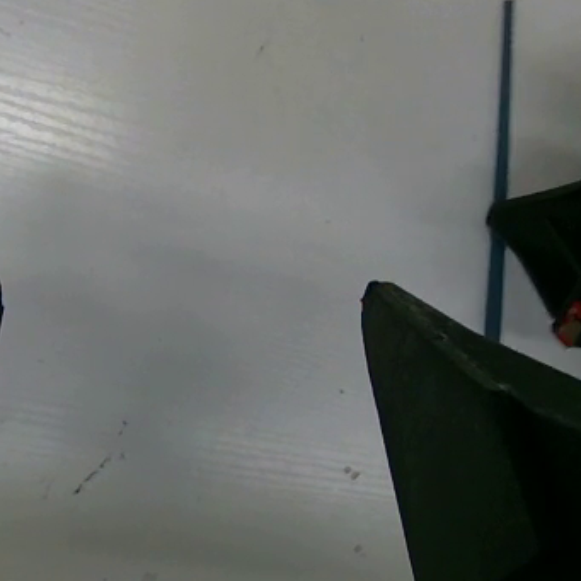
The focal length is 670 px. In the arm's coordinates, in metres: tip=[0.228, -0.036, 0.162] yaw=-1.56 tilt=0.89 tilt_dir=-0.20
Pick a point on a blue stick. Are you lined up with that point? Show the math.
Blue stick: at (494, 295)
Spot straight below the gripper: (107, 245)
Offset right in the picture ≈ 0.197 m
Offset up in the picture ≈ -0.027 m
Picture right, in the arm's axes = (cos(yaw), sin(yaw)) = (cos(-1.56), sin(-1.56)) = (0.011, -1.000)
Picture up, in the arm's axes = (-sin(yaw), cos(yaw)) = (1.000, 0.011)
Move = offset right · picture right + offset up · picture up = 0.197 · (0.011, -1.000) + (-0.027) · (1.000, 0.011) = (-0.025, -0.197) m
Target = tip + move = (0.228, -0.036) + (-0.025, -0.197) = (0.203, -0.233) m
Distance to move = √((-0.025)² + (-0.197)²) = 0.199 m
Lined up (within 0.02 m)? 0.199 ≥ 0.02, so no
